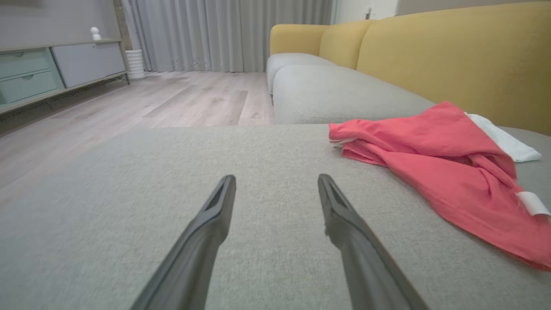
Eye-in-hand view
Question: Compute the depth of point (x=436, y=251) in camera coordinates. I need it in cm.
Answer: Looks like 18.6 cm.

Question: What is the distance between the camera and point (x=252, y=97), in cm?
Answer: It's roughly 210.8 cm from the lens.

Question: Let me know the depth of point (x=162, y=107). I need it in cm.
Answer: About 177.0 cm.

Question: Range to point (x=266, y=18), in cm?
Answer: Its depth is about 317.7 cm.

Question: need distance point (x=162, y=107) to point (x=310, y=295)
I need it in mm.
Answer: It's about 1976 mm.

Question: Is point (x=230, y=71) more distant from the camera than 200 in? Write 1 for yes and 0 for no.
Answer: 0

